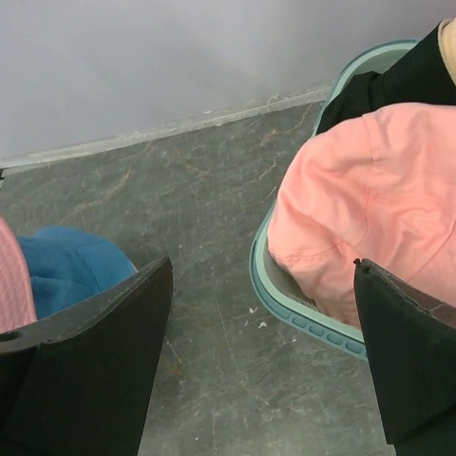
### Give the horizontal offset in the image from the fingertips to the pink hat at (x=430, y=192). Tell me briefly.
From here, 13.1 centimetres to the right.

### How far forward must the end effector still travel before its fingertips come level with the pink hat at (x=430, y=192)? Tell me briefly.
About 12.4 centimetres, forward only.

